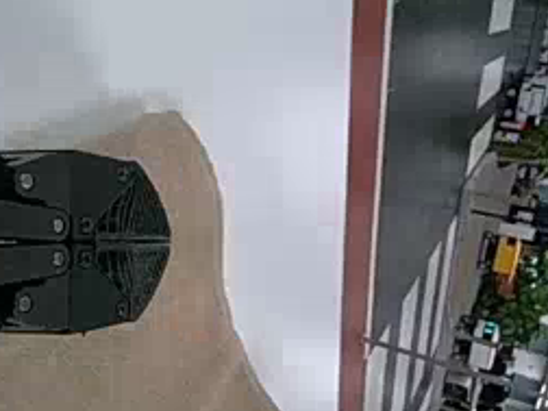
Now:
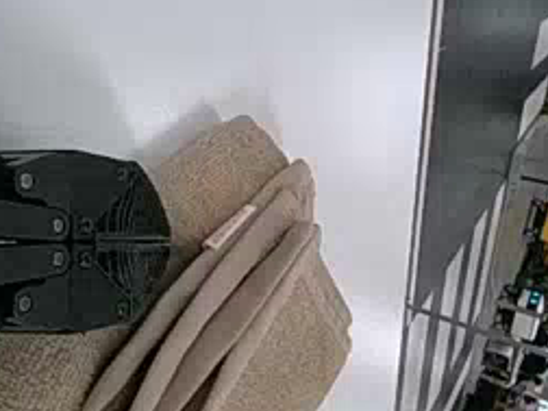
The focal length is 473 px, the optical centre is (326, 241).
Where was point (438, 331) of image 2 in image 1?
[397, 364]
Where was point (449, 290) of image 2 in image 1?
[406, 322]
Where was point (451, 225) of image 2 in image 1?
[405, 257]
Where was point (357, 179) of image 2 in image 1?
[282, 213]
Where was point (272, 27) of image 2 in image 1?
[188, 77]
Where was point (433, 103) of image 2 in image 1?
[384, 140]
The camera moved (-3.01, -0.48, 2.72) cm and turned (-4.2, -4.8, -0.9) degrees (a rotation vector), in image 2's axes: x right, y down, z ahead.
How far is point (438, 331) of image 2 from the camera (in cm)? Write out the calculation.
Match in image 1: (397, 364)
Lens distortion: small
With the camera's turn undone = (397, 364) rotated by (4.2, 4.8, 0.9) degrees = (435, 331)
Disparity in x = 435 - 438 = -3 px, too small to triangulate
Estimated depth ≈ 501.0 cm
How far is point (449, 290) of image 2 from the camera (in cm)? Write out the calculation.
Match in image 1: (406, 322)
Lens distortion: small
With the camera's turn undone = (406, 322) rotated by (4.2, 4.8, 0.9) degrees = (445, 289)
Disparity in x = 445 - 449 = -4 px, too small to triangulate
Estimated depth ≈ 495.4 cm
